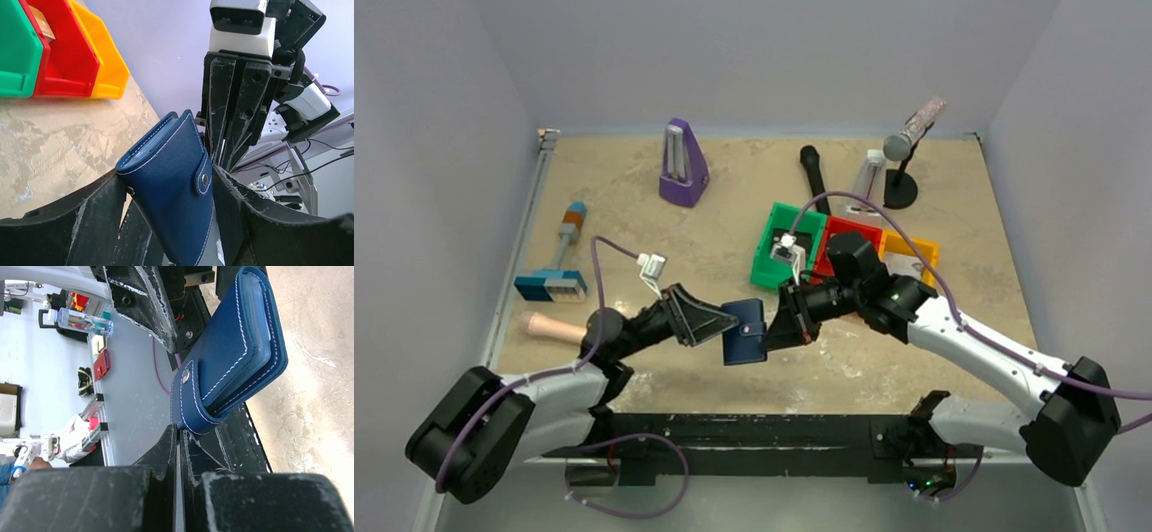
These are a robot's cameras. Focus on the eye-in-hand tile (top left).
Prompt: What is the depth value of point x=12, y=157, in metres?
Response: 0.25 metres

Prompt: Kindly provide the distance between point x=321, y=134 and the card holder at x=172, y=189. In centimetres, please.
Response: 83 centimetres

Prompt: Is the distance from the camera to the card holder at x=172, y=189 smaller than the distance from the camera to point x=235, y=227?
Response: No

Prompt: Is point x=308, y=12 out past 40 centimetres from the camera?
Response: No

